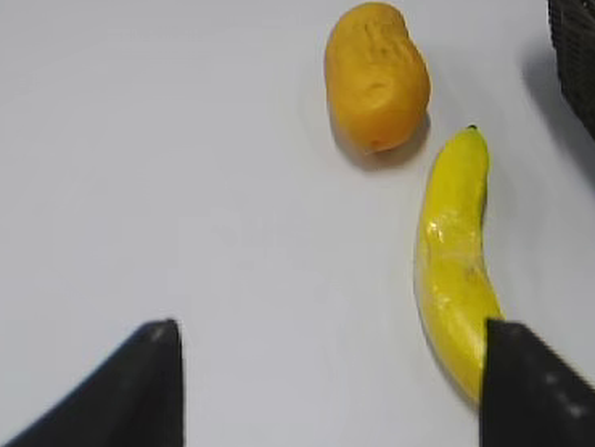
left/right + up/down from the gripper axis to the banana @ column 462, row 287 Right by 5.8 centimetres, down by 9.1 centimetres.
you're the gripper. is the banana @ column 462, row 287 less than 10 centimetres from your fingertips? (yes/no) No.
